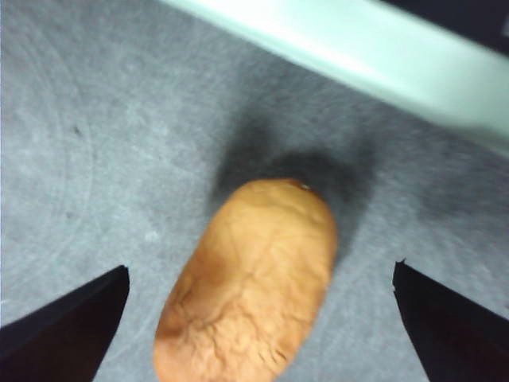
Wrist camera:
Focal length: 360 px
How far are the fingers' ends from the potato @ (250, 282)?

0.011 m

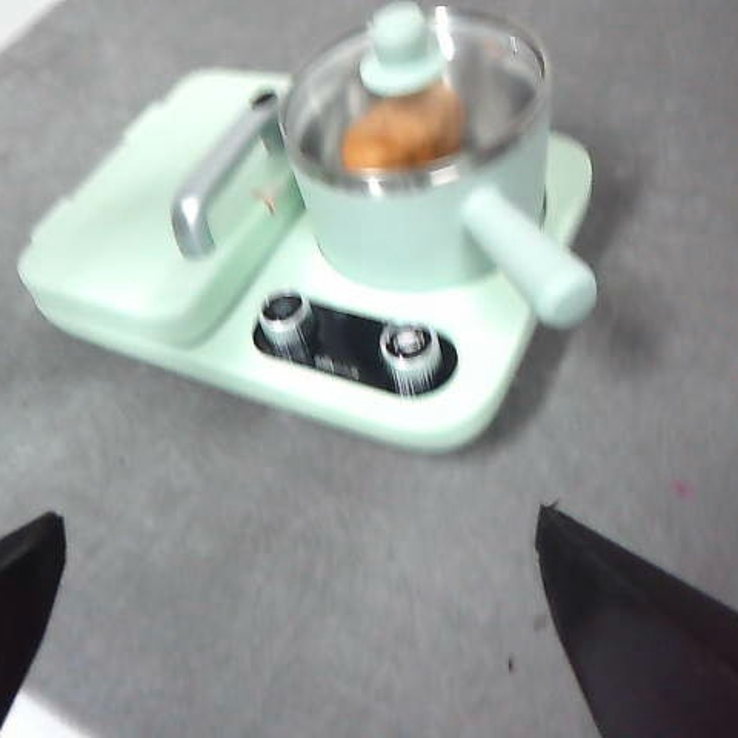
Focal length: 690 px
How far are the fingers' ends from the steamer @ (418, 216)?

0.290 m

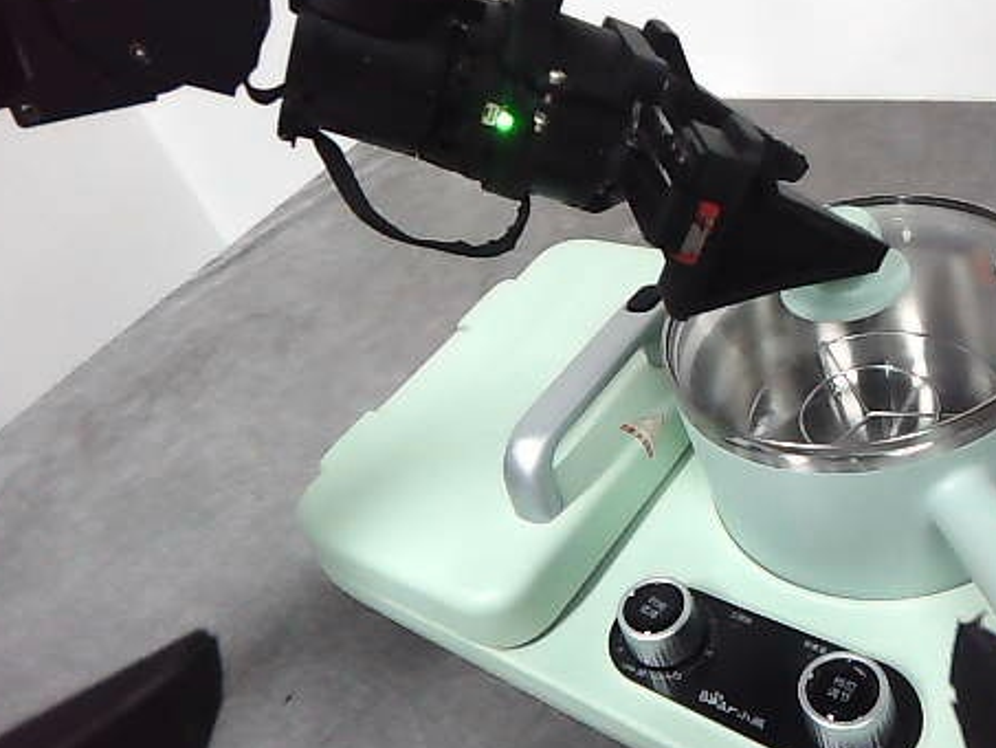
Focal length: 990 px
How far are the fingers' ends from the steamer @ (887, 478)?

0.254 m

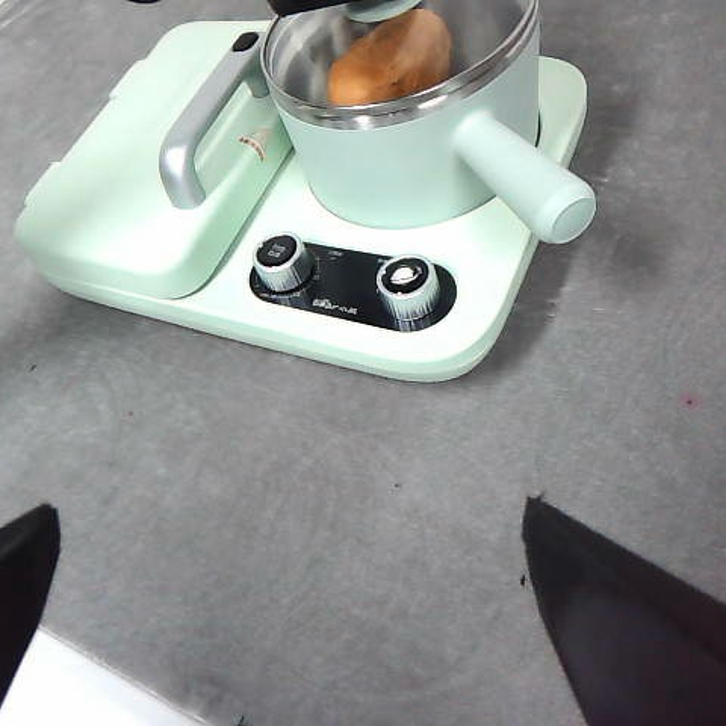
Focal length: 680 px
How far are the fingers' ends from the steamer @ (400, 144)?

0.290 m

